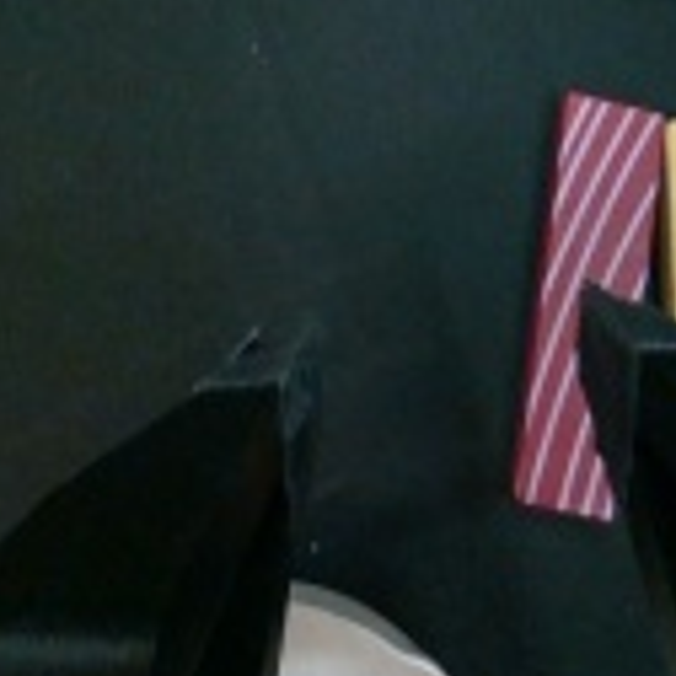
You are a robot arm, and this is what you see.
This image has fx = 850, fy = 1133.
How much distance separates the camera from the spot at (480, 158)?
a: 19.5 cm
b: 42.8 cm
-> a: 19.5 cm
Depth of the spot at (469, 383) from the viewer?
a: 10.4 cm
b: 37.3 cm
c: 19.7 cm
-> c: 19.7 cm
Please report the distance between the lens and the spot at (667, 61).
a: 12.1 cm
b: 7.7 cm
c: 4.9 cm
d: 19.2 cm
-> d: 19.2 cm
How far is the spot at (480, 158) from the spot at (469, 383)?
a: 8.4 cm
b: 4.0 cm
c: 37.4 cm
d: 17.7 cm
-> b: 4.0 cm
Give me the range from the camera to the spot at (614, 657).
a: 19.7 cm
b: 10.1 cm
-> a: 19.7 cm
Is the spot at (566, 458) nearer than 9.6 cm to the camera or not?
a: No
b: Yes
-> a: No
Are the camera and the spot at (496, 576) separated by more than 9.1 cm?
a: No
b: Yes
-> b: Yes
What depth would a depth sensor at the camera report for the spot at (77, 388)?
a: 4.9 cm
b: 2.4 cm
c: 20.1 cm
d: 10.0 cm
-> c: 20.1 cm
